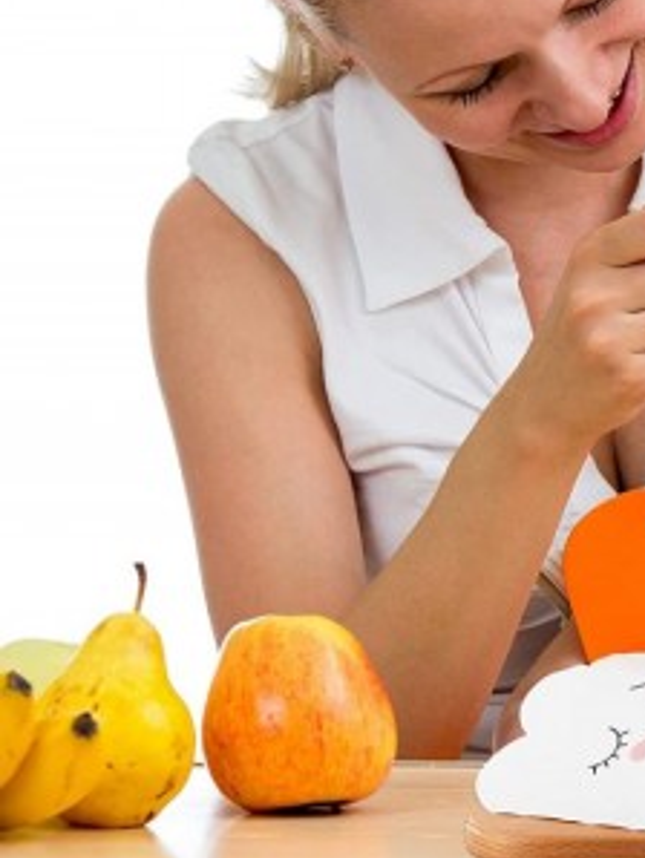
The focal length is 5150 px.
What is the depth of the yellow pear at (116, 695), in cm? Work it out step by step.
Endpoints: (134, 564), (151, 822)
Physical span ≈ 8.9 cm
Span in pixels = √((151 - 134)² + (822 - 564)²) = 259 px
Distance from the camera = focal length · physical span / span in pixels = 5150 · 8.9 / 259 = 177.0 cm
